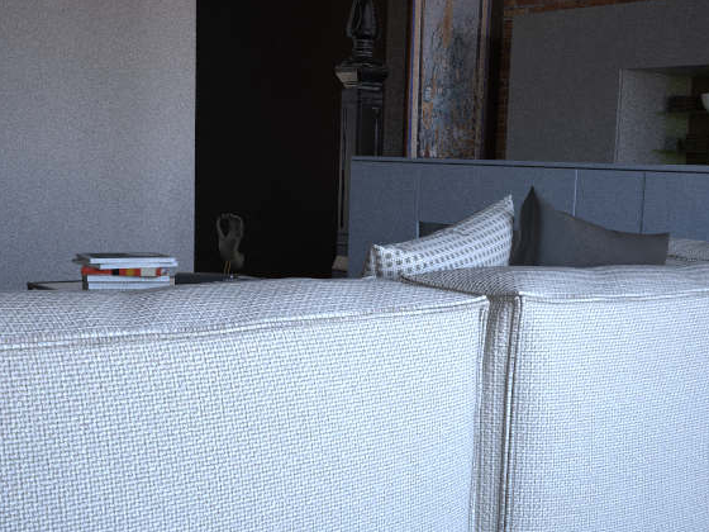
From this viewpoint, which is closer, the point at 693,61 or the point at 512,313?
the point at 512,313

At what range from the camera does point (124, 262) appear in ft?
11.3

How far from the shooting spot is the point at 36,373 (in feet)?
3.73

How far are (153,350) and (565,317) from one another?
0.65 meters

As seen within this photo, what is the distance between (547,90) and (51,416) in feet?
21.3

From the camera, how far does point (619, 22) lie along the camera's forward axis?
6.82 metres

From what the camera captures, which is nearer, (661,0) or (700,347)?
(700,347)

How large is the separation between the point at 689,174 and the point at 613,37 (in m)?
3.35

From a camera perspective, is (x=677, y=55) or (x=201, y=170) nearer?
(x=677, y=55)

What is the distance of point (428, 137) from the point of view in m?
8.18

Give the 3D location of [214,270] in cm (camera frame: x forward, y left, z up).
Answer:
(816, 101, -4)

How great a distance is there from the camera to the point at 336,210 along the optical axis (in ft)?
27.8

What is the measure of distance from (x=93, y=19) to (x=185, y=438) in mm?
5787

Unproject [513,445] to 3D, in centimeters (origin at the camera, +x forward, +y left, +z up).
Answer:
(157, -22, -25)

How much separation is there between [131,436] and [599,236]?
1168mm

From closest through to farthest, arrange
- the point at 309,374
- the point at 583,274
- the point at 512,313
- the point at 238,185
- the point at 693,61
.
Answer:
the point at 309,374
the point at 512,313
the point at 583,274
the point at 693,61
the point at 238,185

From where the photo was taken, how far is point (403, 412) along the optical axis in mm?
1412

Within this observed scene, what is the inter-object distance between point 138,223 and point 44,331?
5.83 metres

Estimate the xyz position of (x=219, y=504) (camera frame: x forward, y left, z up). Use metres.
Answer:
(1.23, 0.15, -0.26)

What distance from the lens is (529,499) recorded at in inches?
62.3

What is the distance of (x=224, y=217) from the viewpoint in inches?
151

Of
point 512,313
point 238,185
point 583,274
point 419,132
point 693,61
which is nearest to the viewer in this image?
point 512,313

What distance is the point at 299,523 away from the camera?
1.30 m
